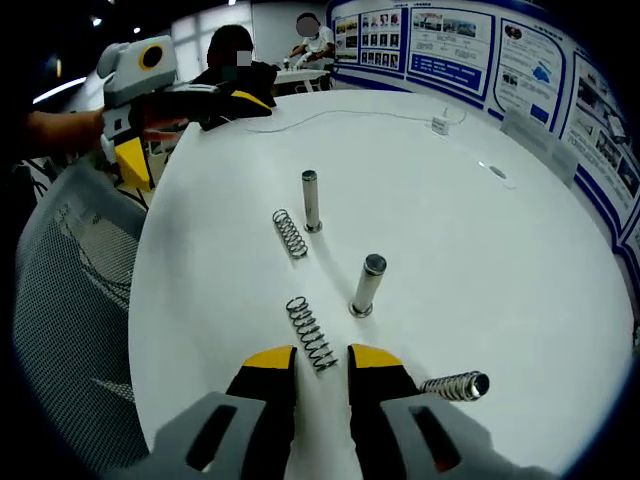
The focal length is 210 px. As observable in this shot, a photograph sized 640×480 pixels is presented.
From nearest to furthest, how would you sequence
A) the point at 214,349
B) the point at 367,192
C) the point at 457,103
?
the point at 214,349 < the point at 367,192 < the point at 457,103

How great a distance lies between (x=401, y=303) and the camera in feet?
0.483

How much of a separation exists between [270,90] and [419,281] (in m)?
0.629

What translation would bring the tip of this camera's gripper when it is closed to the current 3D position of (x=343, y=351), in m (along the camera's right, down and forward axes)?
(0.009, 0.007, 0.002)

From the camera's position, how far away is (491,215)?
209 millimetres

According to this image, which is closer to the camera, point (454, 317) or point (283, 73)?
point (454, 317)

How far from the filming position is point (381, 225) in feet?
0.645

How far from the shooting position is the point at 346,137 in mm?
331

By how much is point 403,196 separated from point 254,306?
0.632ft

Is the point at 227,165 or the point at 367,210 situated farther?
the point at 227,165

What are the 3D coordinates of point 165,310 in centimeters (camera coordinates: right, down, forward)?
(-14.0, 5.5, 14.2)

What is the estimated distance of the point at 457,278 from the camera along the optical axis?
0.515 feet

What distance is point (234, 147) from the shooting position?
1.078ft

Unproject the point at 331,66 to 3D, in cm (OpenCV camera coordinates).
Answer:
(9.1, -215.8, 181.5)

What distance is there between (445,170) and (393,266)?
0.213m

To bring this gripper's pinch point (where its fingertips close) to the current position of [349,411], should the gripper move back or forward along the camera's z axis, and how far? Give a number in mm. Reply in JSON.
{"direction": "back", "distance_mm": 24}

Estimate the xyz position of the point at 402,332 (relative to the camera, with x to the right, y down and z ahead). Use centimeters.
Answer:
(5.5, 6.0, 13.3)

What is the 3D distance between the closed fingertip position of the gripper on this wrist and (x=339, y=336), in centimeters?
1.1

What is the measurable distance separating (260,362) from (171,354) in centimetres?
9.9

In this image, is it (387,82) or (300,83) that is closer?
(300,83)

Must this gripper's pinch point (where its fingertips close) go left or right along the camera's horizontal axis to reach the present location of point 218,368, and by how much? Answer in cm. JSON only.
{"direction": "left", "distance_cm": 7.8}

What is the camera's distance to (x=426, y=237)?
0.187 m

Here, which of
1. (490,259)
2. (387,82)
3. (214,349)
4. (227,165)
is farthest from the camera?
(387,82)

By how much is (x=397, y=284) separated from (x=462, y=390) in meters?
0.100

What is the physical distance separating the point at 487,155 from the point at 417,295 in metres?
0.431

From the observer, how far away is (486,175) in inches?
10.82

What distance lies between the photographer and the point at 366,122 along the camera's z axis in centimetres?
39.0
